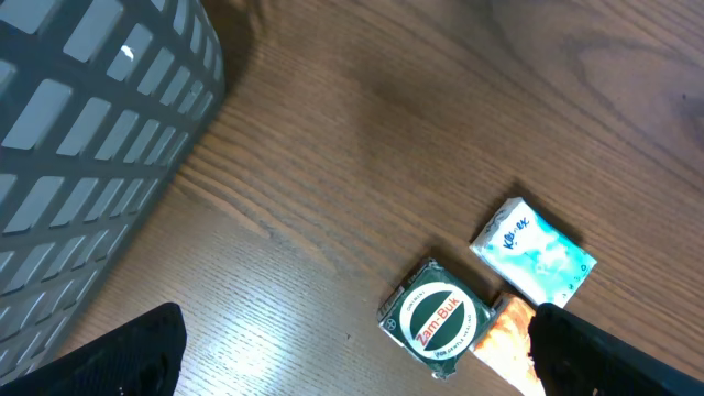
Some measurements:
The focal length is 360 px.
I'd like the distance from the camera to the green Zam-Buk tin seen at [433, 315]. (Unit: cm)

26.0

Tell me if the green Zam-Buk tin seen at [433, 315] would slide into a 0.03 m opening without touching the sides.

Nope

